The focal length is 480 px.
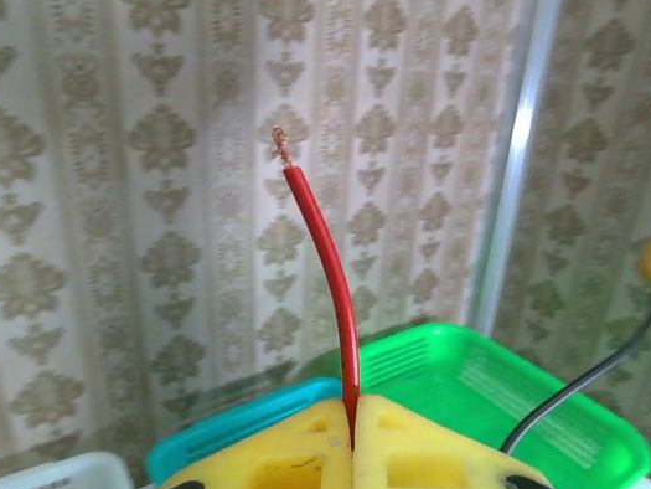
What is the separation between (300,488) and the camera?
0.242 ft

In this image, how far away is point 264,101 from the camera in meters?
0.550

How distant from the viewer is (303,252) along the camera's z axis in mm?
654

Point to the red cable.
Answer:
(326,267)

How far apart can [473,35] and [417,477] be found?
28.90 inches

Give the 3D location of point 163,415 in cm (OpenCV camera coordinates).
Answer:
(-20.6, 21.6, 61.6)

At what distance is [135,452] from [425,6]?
2.241 ft

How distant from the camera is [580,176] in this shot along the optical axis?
72.8 centimetres

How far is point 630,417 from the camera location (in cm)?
72.1

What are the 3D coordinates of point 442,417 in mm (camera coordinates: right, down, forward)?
(183, 271, 745)

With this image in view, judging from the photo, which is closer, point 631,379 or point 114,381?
point 114,381

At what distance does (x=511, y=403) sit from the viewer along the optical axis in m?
0.746

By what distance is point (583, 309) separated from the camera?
759 millimetres

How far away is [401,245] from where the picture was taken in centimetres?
76.0

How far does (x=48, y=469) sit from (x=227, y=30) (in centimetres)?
48.8

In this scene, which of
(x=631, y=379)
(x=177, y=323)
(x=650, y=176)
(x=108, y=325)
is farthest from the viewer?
(x=631, y=379)

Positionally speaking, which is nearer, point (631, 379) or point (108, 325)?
point (108, 325)

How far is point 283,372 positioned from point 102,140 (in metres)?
0.404
